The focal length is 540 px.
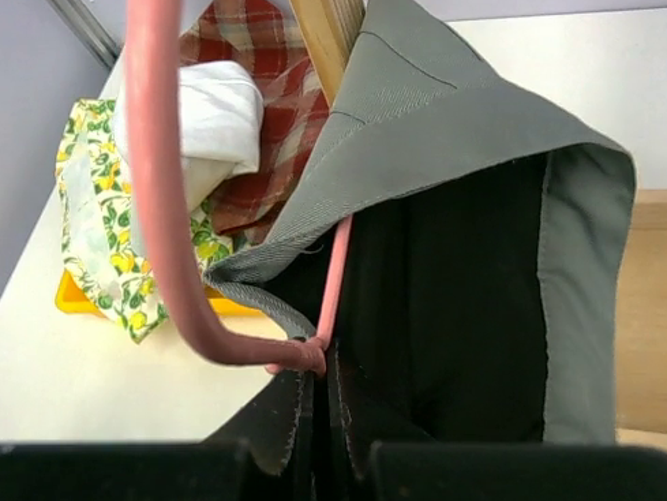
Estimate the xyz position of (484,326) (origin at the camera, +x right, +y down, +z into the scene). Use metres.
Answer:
(0.053, 0.027, 0.185)

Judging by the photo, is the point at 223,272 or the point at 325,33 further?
the point at 325,33

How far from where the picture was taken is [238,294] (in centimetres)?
15.4

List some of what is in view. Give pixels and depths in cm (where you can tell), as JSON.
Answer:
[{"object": "pink hanger", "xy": [160, 168]}, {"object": "skirt", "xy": [458, 127], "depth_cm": 18.2}]

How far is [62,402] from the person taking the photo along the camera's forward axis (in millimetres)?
614

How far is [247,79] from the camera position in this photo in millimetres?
609

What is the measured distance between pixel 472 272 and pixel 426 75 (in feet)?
0.24

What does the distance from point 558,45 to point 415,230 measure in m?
0.58

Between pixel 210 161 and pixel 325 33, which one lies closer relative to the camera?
pixel 325 33

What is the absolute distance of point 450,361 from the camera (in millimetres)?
176

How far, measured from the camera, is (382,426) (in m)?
0.09

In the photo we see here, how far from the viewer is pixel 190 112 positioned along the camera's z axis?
55.1cm

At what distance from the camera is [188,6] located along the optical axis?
31.50 inches

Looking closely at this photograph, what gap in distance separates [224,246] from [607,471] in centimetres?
56.8

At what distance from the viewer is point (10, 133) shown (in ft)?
2.52

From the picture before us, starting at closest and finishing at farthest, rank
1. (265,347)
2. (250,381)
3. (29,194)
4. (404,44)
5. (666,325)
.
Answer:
(265,347) < (404,44) < (666,325) < (250,381) < (29,194)

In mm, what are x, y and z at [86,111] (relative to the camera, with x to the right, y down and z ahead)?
(-352, -197, 765)

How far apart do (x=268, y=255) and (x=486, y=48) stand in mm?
625
